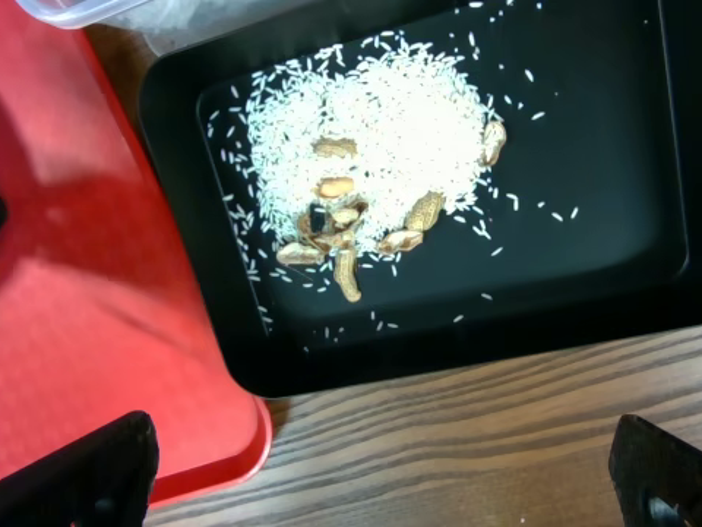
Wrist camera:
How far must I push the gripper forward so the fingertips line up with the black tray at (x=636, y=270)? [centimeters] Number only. 16.3
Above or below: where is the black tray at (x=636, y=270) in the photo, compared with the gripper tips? above
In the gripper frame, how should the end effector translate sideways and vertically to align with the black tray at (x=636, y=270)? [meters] right by 0.138, then down by 0.040
